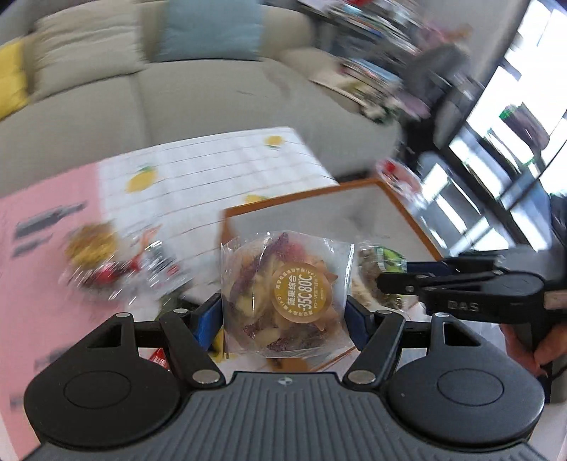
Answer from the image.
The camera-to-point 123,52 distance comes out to 62.4 cm.
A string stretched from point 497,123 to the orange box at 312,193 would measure 207.4 cm.
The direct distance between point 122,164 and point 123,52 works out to 58.4 cm.
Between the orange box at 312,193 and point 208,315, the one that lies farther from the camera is the orange box at 312,193.
